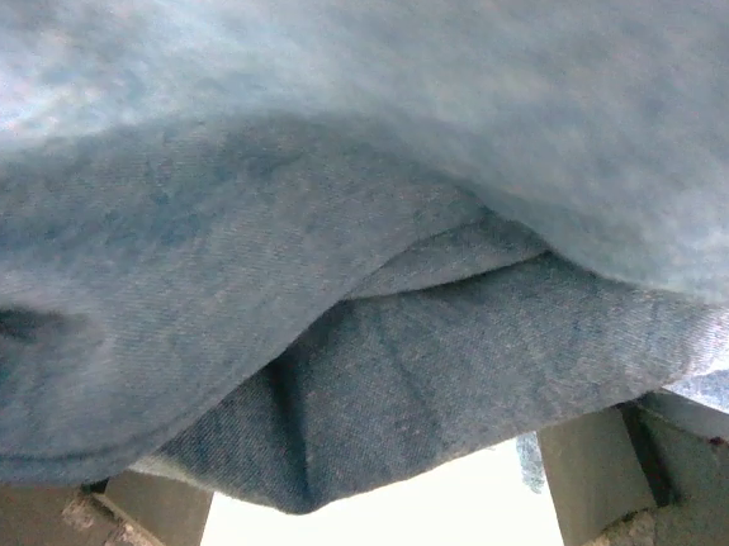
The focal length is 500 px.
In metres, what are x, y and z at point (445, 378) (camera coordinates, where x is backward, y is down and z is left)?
(-0.072, 0.015, -0.012)

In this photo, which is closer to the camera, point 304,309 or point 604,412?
point 304,309

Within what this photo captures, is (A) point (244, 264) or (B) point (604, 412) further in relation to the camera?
(B) point (604, 412)

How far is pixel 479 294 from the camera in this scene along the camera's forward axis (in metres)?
0.077

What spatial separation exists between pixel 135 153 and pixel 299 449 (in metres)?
0.047

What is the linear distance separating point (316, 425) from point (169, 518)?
0.170 feet

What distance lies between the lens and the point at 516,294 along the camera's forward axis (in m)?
0.076

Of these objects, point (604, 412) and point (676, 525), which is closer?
point (676, 525)

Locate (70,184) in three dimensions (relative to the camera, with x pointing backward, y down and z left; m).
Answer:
(-0.066, -0.012, 0.038)

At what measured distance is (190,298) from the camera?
2.49 inches

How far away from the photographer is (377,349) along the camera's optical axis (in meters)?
0.074

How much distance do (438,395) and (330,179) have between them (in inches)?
1.37

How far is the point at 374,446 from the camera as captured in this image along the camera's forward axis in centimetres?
7.0

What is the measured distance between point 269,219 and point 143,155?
19mm

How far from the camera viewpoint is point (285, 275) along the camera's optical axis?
0.219ft

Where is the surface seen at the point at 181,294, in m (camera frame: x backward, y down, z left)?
(-0.063, 0.003, 0.023)

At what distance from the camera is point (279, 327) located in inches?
2.61

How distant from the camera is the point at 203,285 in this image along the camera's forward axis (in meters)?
0.064

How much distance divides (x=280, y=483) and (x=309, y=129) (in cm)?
5.0

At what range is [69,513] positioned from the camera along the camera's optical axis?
0.239 feet
